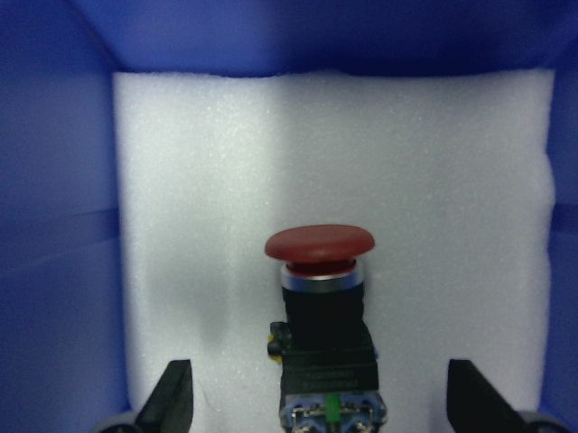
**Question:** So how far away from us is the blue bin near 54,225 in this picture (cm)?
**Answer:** 13.5cm

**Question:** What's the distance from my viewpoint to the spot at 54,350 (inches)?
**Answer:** 5.3in

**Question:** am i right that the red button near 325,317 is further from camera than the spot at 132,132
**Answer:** no

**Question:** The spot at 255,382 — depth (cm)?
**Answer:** 17.4cm

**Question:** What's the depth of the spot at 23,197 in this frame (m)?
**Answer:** 0.122m

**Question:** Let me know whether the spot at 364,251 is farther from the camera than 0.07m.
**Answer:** yes

